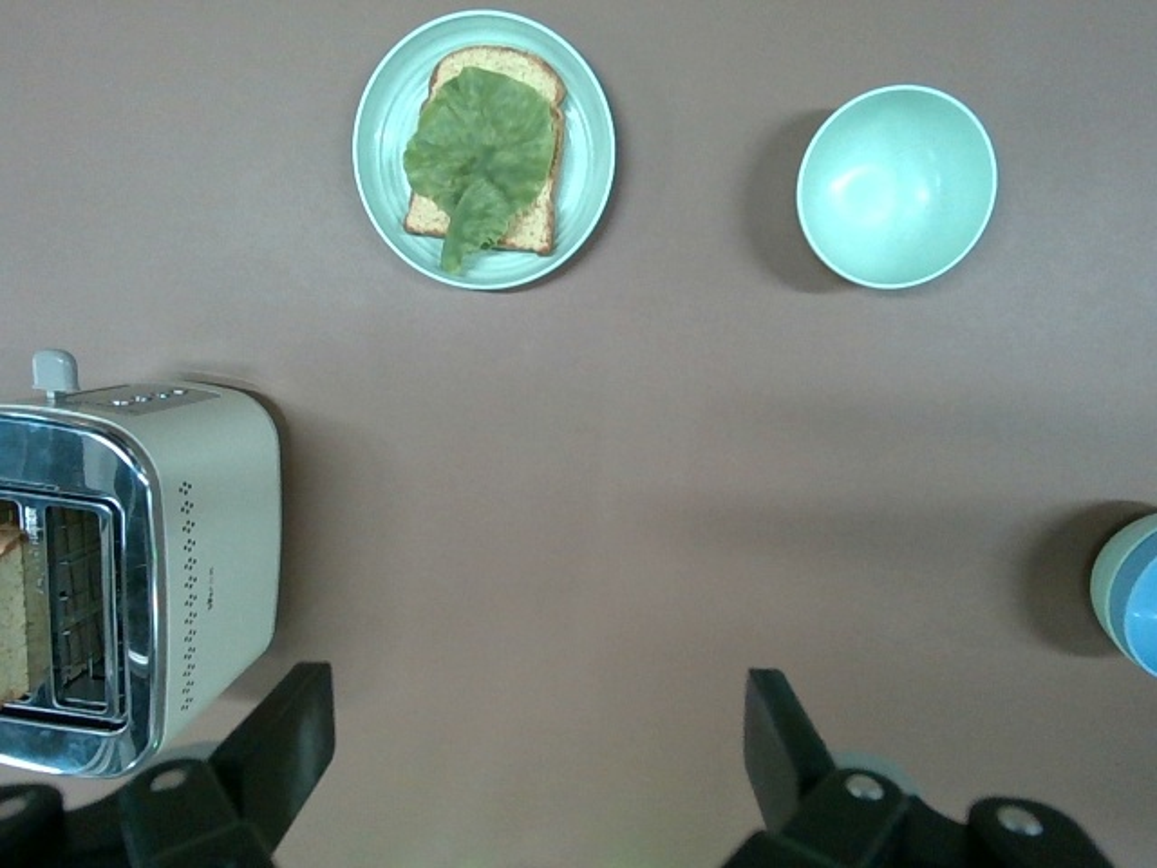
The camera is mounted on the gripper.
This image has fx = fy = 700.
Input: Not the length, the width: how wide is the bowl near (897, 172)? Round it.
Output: 14 centimetres
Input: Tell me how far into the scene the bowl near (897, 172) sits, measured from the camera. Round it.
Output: 52 centimetres
